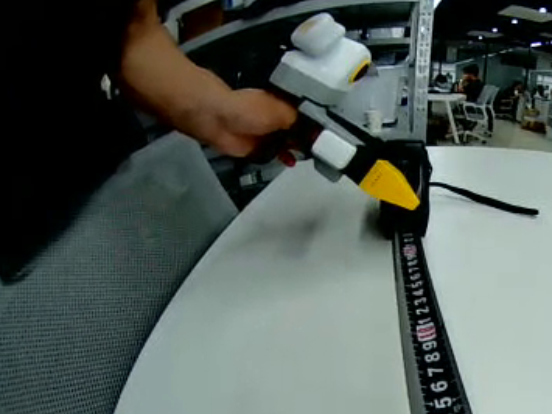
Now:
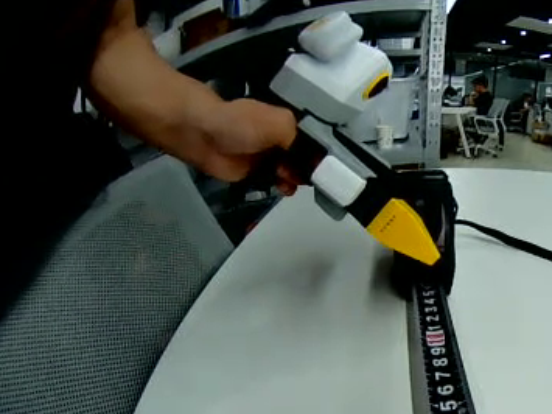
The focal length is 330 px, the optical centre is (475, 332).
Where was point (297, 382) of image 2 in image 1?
[297, 297]
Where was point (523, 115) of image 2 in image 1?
[513, 103]
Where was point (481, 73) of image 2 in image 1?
[472, 61]
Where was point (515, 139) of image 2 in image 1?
[504, 126]
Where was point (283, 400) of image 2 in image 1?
[285, 310]
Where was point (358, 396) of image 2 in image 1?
[346, 303]
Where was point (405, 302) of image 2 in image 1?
[390, 245]
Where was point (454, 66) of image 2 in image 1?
[445, 53]
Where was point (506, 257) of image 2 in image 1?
[475, 212]
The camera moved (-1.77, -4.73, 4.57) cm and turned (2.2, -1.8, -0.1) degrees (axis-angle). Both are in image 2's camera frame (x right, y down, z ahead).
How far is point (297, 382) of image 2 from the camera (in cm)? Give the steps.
In image 1: (297, 297)
Lens distortion: too large to triangulate
Estimated depth ≈ 17.7 cm
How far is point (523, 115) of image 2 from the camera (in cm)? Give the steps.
In image 1: (513, 103)
Lens distortion: too large to triangulate
Estimated depth ≈ 504.4 cm
